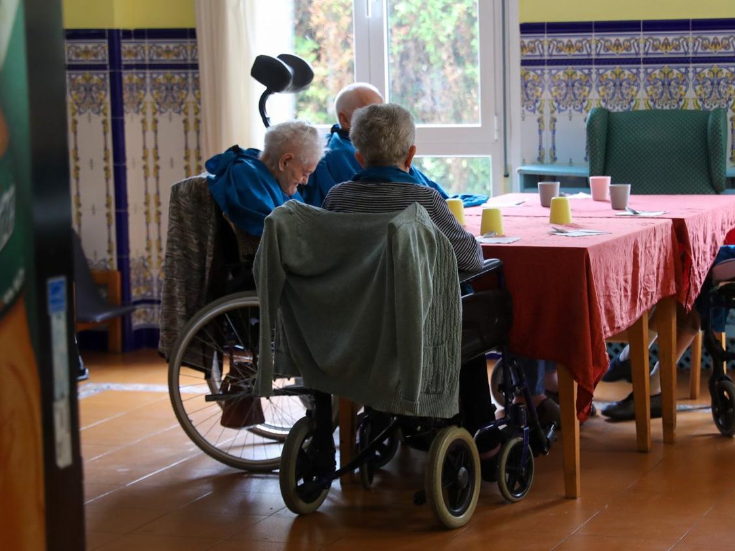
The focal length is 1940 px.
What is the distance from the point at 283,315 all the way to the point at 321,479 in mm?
490

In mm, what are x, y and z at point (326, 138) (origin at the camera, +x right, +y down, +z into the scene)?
(-149, -499, 7025)

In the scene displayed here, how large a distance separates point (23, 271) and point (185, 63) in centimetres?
862

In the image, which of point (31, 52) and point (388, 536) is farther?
point (388, 536)

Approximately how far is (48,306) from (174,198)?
449cm

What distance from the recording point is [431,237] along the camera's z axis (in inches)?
178

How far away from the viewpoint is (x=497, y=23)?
9.55 m

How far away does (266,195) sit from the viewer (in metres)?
5.88

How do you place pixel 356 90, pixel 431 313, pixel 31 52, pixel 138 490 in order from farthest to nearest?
1. pixel 356 90
2. pixel 138 490
3. pixel 431 313
4. pixel 31 52

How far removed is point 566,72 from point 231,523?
466 centimetres

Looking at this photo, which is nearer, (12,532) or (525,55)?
(12,532)

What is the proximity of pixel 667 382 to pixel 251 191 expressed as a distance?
161 cm

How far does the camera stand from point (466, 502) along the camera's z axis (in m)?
5.07

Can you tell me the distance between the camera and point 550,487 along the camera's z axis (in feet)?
18.5

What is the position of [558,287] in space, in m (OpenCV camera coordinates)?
(0.51, 0.03, 5.15)

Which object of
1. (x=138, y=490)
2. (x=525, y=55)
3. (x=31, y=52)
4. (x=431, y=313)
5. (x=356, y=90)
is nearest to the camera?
(x=31, y=52)

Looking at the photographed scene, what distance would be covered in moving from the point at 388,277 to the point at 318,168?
217 centimetres

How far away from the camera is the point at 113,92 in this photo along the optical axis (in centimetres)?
1008

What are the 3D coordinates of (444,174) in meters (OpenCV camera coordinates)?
(0.40, -0.52, 9.97)

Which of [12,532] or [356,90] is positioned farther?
[356,90]

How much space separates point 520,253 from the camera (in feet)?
17.3

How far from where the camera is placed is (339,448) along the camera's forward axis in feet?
19.9

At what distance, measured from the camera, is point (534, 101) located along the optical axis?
9501 mm
